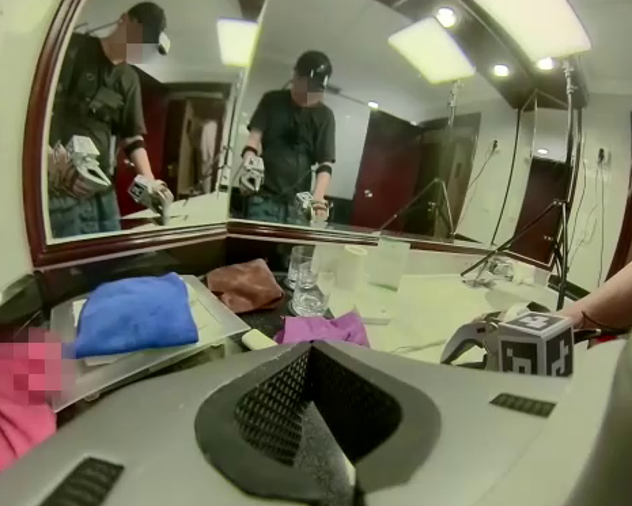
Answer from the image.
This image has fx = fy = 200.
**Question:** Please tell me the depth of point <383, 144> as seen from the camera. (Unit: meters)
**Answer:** 1.963 m, roughly.

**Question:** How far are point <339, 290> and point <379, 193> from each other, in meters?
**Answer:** Somewhere around 1.853 m.

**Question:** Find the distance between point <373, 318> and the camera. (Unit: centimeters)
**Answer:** Looks like 41.7 cm.

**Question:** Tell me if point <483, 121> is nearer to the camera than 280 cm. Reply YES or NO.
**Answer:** YES

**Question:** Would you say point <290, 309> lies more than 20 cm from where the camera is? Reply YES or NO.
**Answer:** YES

